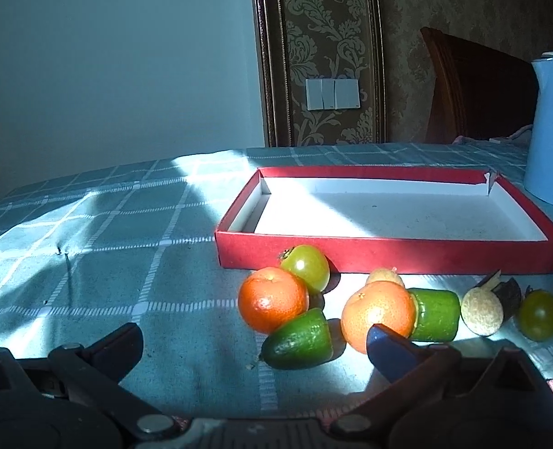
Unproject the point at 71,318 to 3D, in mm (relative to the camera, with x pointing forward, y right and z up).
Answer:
(219, -157, -70)

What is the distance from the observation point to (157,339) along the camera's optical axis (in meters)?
0.202

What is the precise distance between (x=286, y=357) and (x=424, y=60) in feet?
4.045

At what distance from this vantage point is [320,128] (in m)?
0.935

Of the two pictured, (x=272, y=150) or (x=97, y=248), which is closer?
(x=97, y=248)

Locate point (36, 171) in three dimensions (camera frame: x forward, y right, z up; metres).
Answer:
(0.752, -0.650, 0.155)

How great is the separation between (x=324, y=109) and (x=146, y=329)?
0.839 m

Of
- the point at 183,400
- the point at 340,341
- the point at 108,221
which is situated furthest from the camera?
the point at 108,221

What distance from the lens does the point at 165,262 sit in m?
0.289

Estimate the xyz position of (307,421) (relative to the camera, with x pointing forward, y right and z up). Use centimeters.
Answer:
(5.9, 0.7, -3.9)

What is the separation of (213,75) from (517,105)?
131.3cm

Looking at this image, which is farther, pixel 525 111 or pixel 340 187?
pixel 525 111

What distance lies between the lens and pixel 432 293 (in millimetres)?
183

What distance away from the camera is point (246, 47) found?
31.58 inches

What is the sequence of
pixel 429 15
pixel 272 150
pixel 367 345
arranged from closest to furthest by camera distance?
pixel 367 345
pixel 272 150
pixel 429 15

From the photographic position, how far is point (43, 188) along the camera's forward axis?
58.9cm

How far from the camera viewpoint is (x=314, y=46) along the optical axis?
0.844 metres

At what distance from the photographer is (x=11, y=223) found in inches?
16.37

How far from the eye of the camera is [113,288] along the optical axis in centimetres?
25.5

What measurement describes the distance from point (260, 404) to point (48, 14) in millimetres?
986

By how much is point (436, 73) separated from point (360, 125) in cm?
39.4

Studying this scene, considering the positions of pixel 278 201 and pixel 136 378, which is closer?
pixel 136 378

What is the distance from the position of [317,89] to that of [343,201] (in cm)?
60.6
